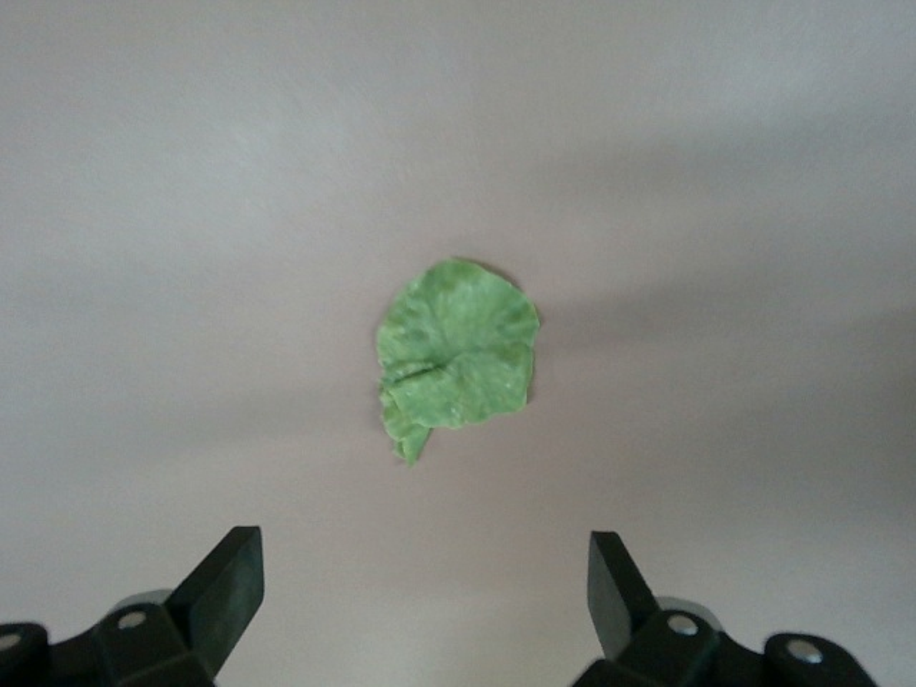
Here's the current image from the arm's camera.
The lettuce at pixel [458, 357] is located 0.208 meters from the end effector's fingertips.
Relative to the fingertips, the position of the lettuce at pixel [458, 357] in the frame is higher.
